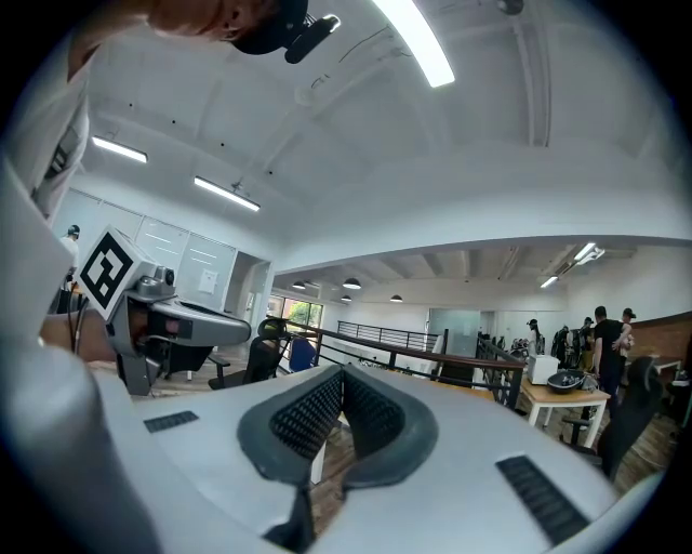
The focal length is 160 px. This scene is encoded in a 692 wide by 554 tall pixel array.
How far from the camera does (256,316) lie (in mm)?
3718

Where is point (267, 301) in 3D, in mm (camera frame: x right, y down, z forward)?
(-1916, 451, 3765)

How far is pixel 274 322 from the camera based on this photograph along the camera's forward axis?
52.14 inches

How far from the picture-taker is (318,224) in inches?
127.76

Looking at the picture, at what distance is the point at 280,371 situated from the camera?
2884 millimetres

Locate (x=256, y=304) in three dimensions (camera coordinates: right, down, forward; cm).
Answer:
(-228.1, 55.5, 386.6)

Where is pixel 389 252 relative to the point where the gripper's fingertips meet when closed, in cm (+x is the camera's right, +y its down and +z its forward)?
(57.8, -44.5, 194.3)

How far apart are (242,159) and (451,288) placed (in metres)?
7.485

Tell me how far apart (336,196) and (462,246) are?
2552 millimetres

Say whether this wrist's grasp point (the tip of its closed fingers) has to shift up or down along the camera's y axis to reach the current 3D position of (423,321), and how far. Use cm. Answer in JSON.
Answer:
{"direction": "down", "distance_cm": 153.4}

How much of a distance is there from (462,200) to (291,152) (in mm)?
2703

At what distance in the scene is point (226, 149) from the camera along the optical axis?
2.045 metres

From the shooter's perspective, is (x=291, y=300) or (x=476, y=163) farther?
(x=291, y=300)

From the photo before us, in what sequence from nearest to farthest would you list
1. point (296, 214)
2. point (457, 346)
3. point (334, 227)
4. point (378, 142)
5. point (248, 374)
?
point (248, 374) < point (378, 142) < point (334, 227) < point (296, 214) < point (457, 346)

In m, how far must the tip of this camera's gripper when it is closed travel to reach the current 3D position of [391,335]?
7.551

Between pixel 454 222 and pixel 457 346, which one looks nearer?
pixel 454 222

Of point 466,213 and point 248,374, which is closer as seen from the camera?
point 248,374

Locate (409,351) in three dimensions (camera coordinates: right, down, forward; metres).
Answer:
(0.671, 0.720, 1.587)

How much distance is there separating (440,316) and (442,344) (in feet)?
3.777

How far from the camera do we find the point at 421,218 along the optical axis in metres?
1.832

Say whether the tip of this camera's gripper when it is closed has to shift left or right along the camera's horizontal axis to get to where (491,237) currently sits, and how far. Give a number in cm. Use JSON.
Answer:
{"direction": "right", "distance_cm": 143.5}

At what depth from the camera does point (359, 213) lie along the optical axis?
255.4 centimetres

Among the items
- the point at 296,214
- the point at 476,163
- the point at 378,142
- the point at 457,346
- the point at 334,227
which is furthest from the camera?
the point at 457,346

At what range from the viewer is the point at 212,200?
2706mm

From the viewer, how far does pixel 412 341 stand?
6407 millimetres

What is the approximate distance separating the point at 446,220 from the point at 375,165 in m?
1.663

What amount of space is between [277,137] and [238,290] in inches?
178.54
